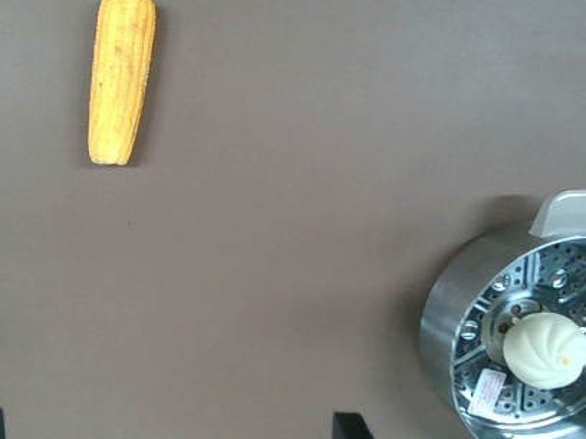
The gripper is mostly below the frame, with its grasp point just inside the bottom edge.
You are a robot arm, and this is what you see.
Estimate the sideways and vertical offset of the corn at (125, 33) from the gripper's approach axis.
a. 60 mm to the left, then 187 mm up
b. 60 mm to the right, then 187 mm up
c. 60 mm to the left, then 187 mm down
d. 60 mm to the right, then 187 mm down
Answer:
a. 60 mm to the left, then 187 mm up
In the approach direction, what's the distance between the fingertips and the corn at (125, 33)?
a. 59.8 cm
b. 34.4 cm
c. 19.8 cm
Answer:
b. 34.4 cm
